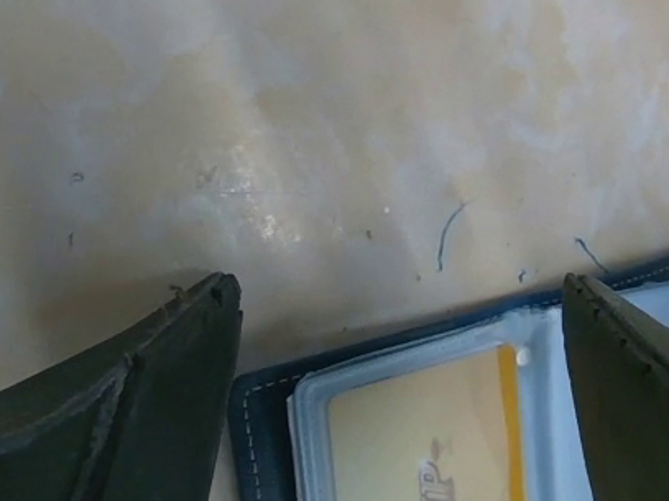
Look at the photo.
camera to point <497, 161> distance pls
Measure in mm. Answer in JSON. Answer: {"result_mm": 186}
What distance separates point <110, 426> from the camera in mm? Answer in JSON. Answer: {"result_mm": 89}
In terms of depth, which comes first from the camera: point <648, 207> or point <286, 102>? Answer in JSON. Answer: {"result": "point <286, 102>"}
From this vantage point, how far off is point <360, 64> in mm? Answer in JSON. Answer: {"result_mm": 167}
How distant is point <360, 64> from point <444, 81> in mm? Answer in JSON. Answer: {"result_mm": 24}
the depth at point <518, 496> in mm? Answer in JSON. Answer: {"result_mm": 186}
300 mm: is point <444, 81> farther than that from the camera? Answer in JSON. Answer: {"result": false}
